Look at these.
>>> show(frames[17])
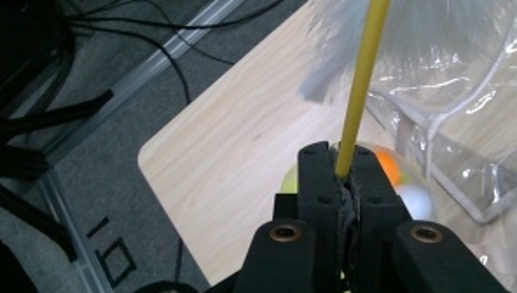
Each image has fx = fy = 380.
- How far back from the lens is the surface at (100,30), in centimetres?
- Roughly 145.9 cm
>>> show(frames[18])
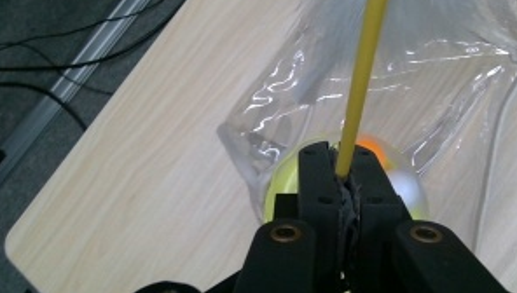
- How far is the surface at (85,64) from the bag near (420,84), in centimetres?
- Roughly 112.8 cm
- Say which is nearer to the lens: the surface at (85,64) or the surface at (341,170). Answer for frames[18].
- The surface at (341,170)
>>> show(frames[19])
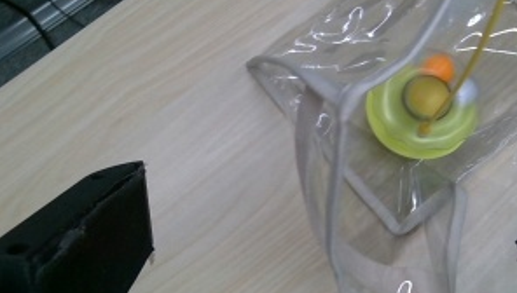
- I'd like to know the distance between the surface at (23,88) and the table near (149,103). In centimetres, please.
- Roughly 12.4 cm
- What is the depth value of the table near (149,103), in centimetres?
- Roughly 36.4 cm
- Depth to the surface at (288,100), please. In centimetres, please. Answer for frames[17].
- Roughly 47.2 cm
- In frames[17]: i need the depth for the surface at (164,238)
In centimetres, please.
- Roughly 119.3 cm
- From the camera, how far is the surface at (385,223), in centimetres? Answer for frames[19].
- Roughly 31.3 cm
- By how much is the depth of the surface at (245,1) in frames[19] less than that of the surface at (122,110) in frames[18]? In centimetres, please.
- 9.1 cm
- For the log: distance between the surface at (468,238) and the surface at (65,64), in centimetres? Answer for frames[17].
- Roughly 149.3 cm
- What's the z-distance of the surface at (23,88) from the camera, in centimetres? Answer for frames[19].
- Roughly 38.3 cm
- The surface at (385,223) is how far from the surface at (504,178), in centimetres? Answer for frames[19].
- Roughly 11.2 cm
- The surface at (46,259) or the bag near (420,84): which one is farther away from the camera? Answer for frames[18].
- The surface at (46,259)
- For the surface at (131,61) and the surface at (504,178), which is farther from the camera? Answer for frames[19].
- The surface at (131,61)
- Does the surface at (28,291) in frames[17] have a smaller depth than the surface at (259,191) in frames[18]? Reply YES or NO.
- NO
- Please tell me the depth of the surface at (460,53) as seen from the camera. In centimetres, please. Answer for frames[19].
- Roughly 33.4 cm
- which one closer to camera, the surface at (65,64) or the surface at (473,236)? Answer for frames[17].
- The surface at (473,236)
